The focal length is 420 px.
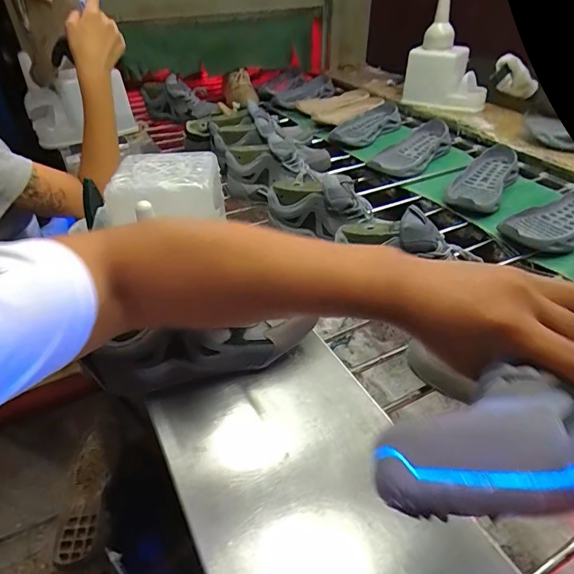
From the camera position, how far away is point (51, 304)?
250 millimetres

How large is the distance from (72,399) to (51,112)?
2.290ft

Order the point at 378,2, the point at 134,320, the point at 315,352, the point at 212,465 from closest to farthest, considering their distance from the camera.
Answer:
1. the point at 134,320
2. the point at 212,465
3. the point at 315,352
4. the point at 378,2

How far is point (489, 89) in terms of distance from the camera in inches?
49.79

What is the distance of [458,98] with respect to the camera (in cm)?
131.1

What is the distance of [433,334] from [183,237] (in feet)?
0.65

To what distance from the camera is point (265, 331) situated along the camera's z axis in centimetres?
51.7

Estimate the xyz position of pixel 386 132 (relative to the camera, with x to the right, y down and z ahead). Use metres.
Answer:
(0.302, -0.471, 1.263)

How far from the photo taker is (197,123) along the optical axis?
3.710ft

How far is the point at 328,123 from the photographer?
51.97 inches

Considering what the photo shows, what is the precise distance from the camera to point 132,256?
12.50 inches

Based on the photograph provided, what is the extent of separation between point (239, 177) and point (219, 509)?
688 mm

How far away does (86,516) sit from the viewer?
723 millimetres

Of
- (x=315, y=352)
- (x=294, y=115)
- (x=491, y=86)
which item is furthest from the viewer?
(x=294, y=115)

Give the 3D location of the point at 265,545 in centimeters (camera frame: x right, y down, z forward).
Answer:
(-2.0, 23.7, 38.2)

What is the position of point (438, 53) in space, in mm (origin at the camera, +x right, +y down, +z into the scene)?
(480, -739, 1313)

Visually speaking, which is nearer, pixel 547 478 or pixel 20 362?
pixel 547 478

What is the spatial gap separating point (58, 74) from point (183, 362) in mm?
889

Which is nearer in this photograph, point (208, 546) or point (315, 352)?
point (208, 546)

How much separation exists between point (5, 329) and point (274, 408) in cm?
32.0

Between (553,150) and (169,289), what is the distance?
1.09 m

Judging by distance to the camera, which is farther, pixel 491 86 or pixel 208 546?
pixel 491 86

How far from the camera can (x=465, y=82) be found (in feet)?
4.24
